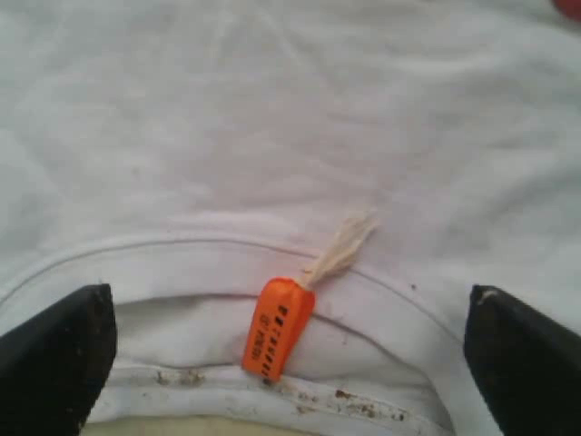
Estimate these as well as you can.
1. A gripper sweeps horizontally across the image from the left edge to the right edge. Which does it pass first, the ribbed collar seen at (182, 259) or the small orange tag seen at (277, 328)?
The ribbed collar.
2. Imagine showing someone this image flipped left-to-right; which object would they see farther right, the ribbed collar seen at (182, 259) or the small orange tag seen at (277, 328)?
The ribbed collar.
